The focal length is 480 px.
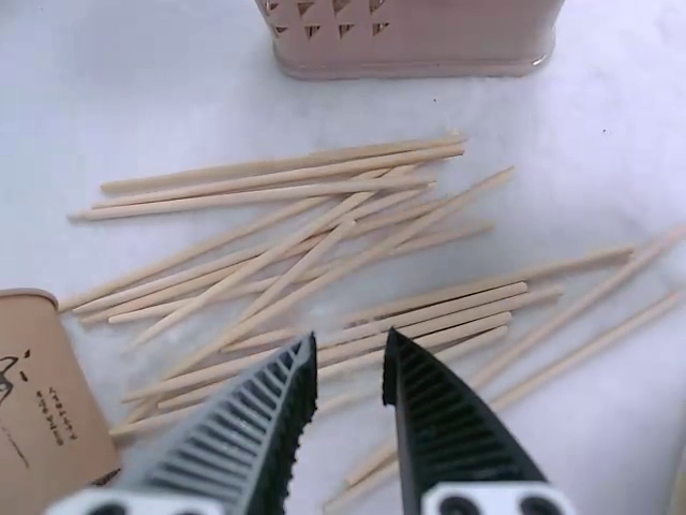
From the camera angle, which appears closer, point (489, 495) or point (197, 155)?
point (489, 495)

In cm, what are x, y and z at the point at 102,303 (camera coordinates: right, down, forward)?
(-12.4, 2.3, 24.9)

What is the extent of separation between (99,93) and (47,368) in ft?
0.54

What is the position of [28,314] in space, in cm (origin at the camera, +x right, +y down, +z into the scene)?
(-13.5, 2.4, 20.8)

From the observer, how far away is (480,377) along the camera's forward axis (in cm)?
21.8

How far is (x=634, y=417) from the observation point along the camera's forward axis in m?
0.21

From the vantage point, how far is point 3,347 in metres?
0.19

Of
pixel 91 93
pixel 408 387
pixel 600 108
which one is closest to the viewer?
pixel 408 387

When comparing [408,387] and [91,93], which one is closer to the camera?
[408,387]

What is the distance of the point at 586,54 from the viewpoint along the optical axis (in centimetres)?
24.6

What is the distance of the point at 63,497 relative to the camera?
0.18 metres

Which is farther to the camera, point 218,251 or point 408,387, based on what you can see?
point 218,251

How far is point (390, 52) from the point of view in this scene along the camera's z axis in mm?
245

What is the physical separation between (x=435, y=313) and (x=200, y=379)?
0.12m

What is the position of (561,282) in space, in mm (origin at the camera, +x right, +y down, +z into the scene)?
(99, 11, 222)

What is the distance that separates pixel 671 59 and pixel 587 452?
0.19 m

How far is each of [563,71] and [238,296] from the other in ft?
0.66

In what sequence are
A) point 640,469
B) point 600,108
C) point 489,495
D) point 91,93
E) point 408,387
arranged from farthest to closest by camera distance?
1. point 91,93
2. point 600,108
3. point 640,469
4. point 408,387
5. point 489,495

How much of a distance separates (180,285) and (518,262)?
16.6cm

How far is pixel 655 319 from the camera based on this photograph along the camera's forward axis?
213mm

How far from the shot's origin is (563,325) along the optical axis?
0.22 m

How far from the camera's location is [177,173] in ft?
0.85

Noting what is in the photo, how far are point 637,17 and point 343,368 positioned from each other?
23.1cm
